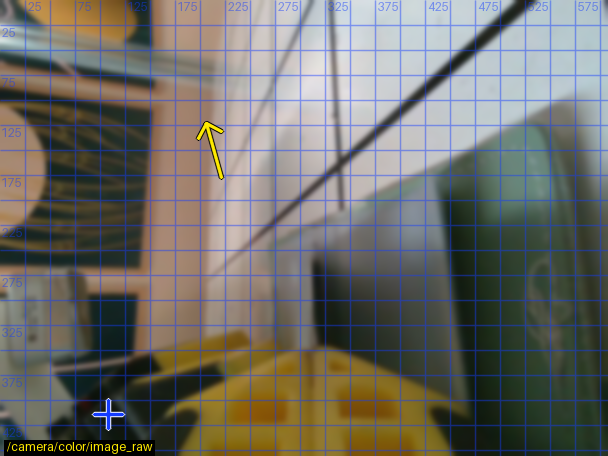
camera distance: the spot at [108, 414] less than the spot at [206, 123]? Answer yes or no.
yes
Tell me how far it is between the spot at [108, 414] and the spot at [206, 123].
0.680 m
